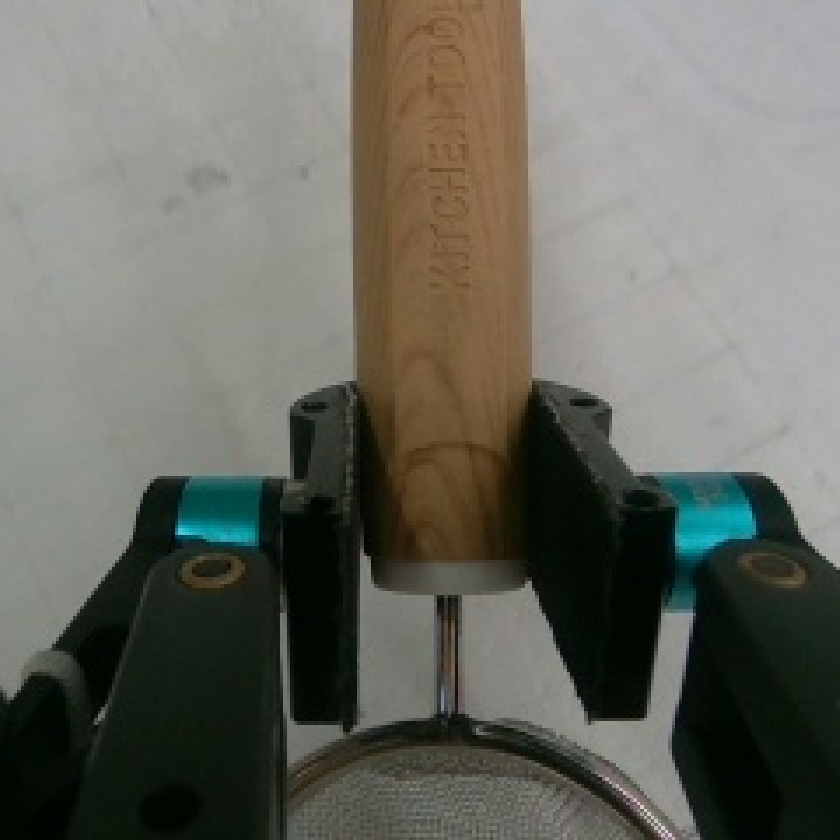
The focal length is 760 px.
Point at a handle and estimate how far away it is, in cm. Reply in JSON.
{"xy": [446, 264], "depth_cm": 9.4}
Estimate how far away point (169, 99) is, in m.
0.172
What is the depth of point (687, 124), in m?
0.173
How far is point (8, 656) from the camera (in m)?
0.138
